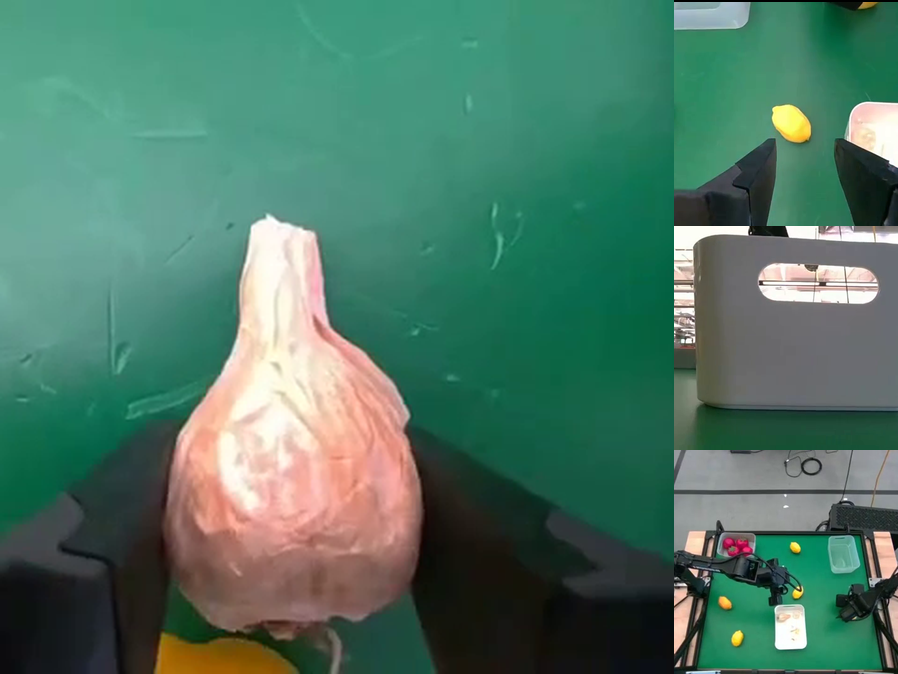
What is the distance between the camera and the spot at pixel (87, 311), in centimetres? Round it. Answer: 11 cm
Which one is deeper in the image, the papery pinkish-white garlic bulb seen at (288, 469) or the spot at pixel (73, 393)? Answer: The spot at pixel (73, 393)
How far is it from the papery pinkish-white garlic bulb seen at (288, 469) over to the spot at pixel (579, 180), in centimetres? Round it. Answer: 9 cm
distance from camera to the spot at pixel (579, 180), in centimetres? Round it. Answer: 13 cm
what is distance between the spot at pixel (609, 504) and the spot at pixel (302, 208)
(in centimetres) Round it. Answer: 9 cm
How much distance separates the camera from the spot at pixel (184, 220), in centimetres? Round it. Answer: 12 cm
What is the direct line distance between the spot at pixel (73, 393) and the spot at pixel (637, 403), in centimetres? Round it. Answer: 12 cm
